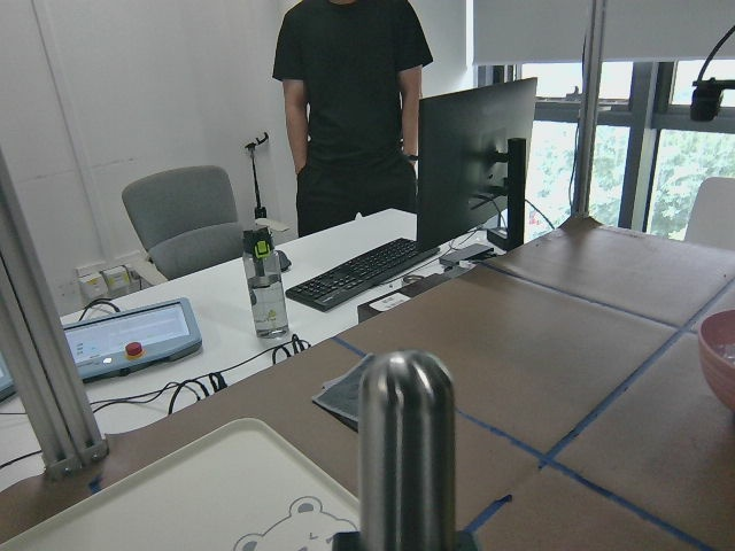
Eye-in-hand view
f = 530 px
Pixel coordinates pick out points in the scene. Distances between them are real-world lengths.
So how far is pixel (492,107) from pixel (198,211)? A rough figure will do. Reply in plain English.
=> It comes to 1357 millimetres.
whats closer to the camera pixel (198,211) or pixel (492,107)
Reply in plain English.
=> Pixel (492,107), by the look of it.
Checking: how far is pixel (111,235) from pixel (340,342)? A rough figure will do. Reply in plain English.
=> Around 2015 millimetres, point to point.
quick q: pixel (261,316) under 440 millimetres from the cam?
=> No.
How far does pixel (111,235) lie from the point of view of this shot? A rough figure will do. Reply in plain English.
=> The camera is 2498 millimetres from pixel (111,235).
What depth would a depth sensor at the camera report for pixel (202,470)? A rough figure will do. Reply in plain English.
=> Maybe 625 millimetres.
What distance is pixel (126,116) from the camera at? A rough figure will do. Reply in plain English.
=> I'd estimate 2397 millimetres.
Pixel (202,470) to pixel (261,316), how far? A rough figure will do. Reply in plain English.
=> It comes to 488 millimetres.
